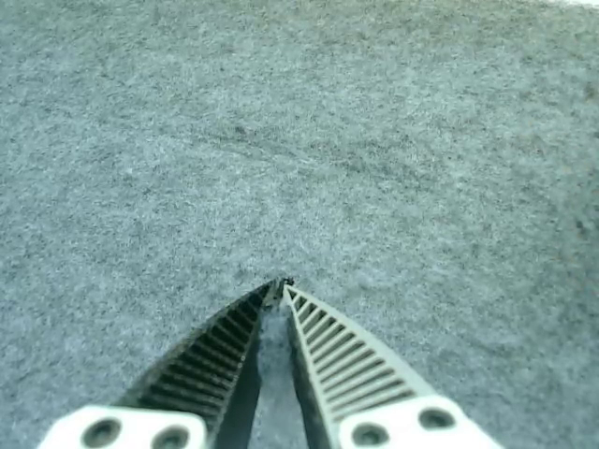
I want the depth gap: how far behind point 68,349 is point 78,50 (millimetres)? 95 millimeters
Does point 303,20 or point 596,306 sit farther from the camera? point 303,20
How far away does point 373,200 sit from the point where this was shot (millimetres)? 193 millimeters
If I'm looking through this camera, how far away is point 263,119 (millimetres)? 224 millimeters
